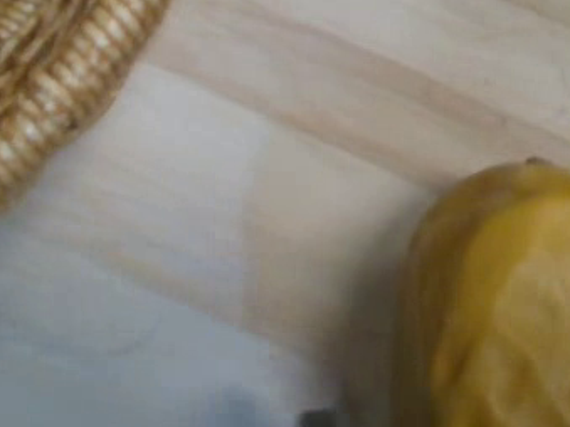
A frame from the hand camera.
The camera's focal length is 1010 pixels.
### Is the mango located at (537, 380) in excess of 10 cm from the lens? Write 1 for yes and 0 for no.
1

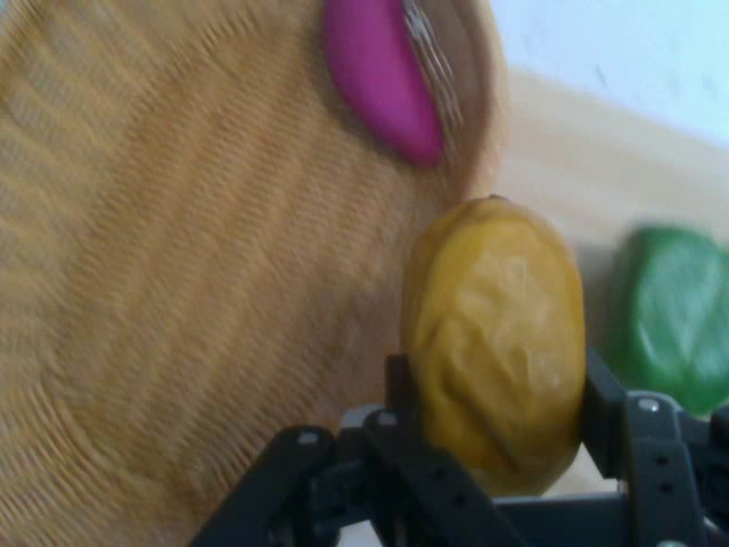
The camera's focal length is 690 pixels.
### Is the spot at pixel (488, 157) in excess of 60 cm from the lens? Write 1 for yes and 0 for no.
0

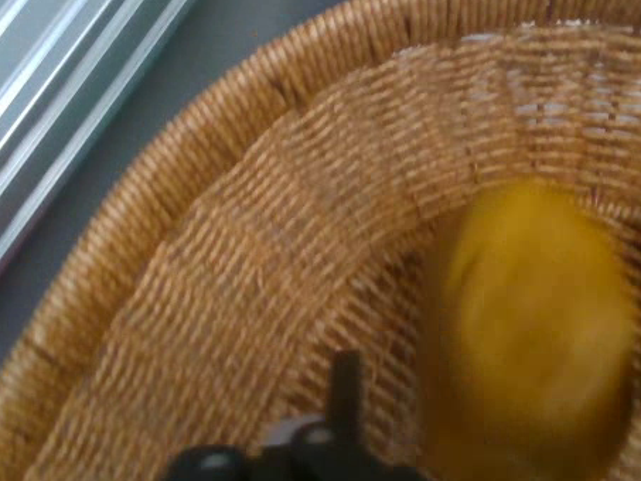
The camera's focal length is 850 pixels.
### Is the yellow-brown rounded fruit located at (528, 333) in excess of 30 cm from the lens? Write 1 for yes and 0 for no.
0

